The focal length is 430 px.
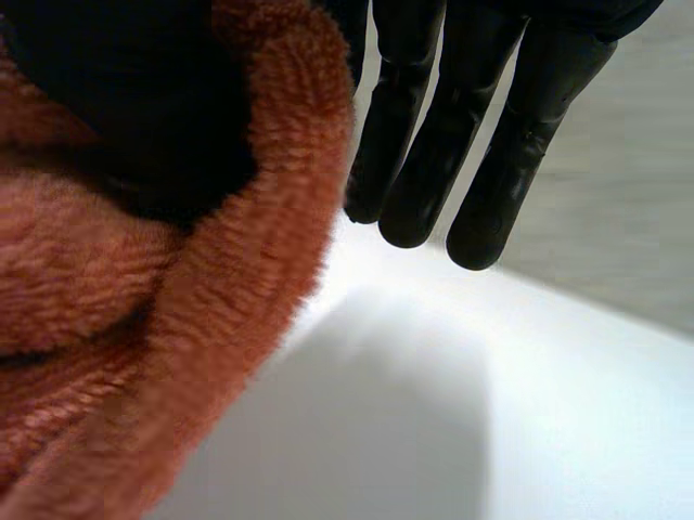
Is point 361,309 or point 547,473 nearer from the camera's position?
point 547,473

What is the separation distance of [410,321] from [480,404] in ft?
0.239

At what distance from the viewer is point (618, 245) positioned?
425 millimetres

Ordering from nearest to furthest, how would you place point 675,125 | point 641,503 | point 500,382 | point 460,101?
point 460,101
point 641,503
point 500,382
point 675,125

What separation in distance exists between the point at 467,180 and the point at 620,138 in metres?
0.145

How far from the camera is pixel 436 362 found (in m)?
0.230

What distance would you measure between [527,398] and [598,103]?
318 millimetres

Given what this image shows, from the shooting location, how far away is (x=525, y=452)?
18.2 cm

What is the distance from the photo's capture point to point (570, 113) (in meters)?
0.410

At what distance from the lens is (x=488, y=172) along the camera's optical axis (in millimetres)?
116

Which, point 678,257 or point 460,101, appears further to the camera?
point 678,257

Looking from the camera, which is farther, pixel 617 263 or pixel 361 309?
pixel 617 263

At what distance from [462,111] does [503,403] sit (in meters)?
0.152

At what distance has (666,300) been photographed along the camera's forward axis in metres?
0.423

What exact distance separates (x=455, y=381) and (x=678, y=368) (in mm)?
234

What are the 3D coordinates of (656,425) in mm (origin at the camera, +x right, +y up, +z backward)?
(173, -93, -233)

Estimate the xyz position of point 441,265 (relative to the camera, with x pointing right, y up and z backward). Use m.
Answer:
(0.092, -0.009, -0.399)

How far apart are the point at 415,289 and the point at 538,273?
0.676ft

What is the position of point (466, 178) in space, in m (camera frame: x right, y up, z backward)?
(0.132, 0.084, -0.455)

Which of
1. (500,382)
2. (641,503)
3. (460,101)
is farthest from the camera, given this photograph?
(500,382)

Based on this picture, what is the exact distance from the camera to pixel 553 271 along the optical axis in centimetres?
45.1

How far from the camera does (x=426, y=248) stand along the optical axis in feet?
1.450

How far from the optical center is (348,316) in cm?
24.9
